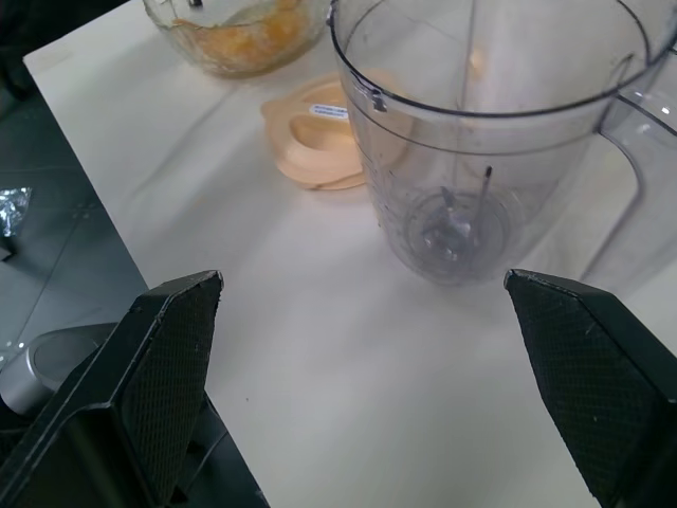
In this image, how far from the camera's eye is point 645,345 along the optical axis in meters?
0.063

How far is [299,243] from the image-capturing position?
333 mm

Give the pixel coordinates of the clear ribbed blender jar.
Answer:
(488,137)

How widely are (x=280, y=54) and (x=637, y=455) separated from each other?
461mm

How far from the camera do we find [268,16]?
0.402 meters

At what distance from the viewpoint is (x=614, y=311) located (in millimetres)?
71

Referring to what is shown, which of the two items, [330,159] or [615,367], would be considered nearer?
[615,367]

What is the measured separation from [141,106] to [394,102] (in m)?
0.416

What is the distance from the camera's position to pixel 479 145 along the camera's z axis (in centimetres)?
14.1

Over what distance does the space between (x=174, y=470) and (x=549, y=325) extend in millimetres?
75

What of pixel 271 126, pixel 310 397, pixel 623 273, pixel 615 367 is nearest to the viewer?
pixel 615 367

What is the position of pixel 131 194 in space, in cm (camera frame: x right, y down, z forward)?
(-19.5, -5.5, 39.7)

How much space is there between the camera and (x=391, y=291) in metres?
0.300

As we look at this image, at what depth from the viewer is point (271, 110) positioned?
387 mm

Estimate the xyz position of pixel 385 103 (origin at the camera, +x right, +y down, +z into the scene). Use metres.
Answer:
(0.018, -0.051, 0.143)

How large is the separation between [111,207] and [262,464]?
10.94 inches

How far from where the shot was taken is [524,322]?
0.306 ft

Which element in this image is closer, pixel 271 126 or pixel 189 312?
pixel 189 312
